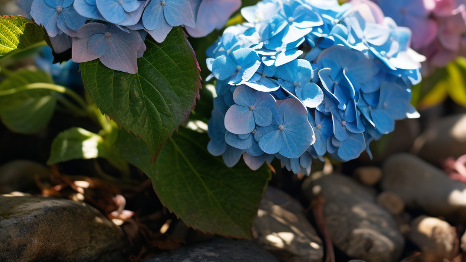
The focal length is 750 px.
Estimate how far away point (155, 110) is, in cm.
46.4
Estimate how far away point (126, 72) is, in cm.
47.3
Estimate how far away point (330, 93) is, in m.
0.475
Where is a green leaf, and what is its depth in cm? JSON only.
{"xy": [200, 182], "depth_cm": 51.0}
